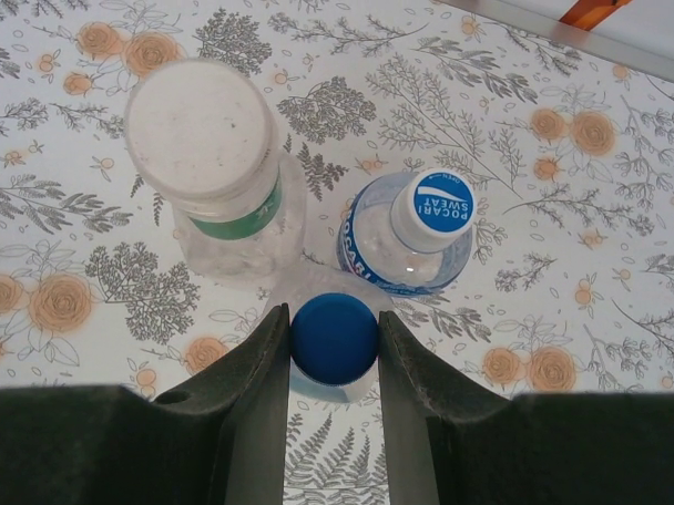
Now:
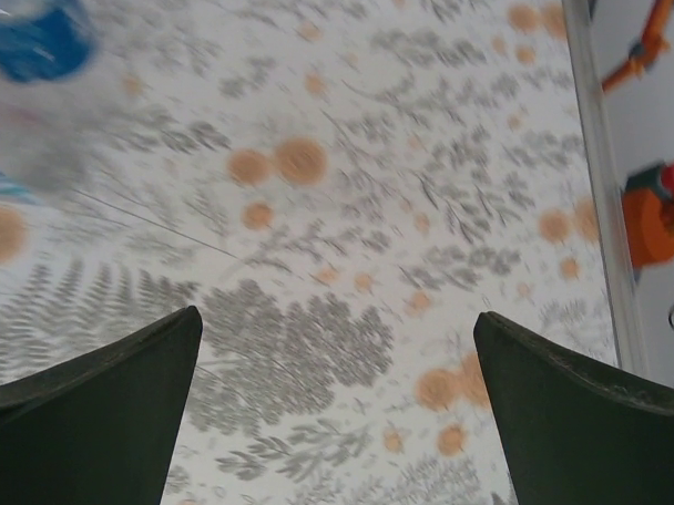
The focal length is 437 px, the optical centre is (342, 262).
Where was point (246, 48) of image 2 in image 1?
[529, 241]
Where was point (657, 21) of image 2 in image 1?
out of view
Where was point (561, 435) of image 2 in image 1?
on the gripper
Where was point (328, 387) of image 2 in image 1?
out of view
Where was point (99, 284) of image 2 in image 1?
[342, 447]
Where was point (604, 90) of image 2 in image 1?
out of view
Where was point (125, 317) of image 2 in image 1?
[357, 487]
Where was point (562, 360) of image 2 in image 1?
on the gripper
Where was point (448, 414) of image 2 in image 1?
out of view
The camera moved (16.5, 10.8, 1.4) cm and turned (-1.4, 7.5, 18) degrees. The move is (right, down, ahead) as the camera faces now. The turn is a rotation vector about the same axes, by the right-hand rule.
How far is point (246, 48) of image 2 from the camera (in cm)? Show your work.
In image 1: (529, 241)
Lens distortion: small
Corrected for the turn = (529, 241) rotated by (1.4, -7.5, -18) degrees = (450, 186)
Shift in x = 450 - 246 = 204 px
Pixels from centre = 450 - 342 = 108 px
Depth = (focal length * move right - pixels from centre * move ahead) / shift = (437 * 16.5 - 108 * 1.4) / 204 = (7210.5 - 151.2) / 204 = 7059.3 / 204 = 34.6 cm
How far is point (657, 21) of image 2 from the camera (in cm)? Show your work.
In image 1: out of view, so can't triangulate
Depth ≈ 39.7 cm
